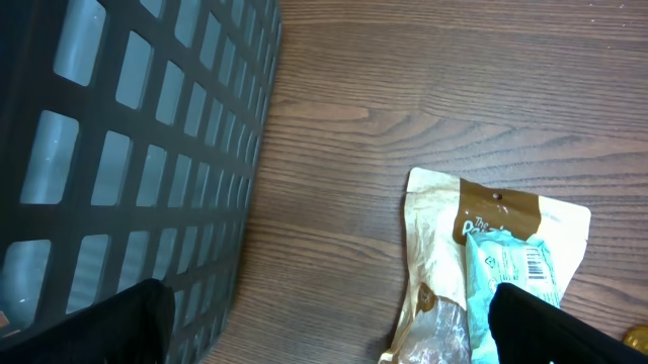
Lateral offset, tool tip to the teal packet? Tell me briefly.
Around 0.138 m to the right.
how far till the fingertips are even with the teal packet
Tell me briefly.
Around 0.126 m forward.
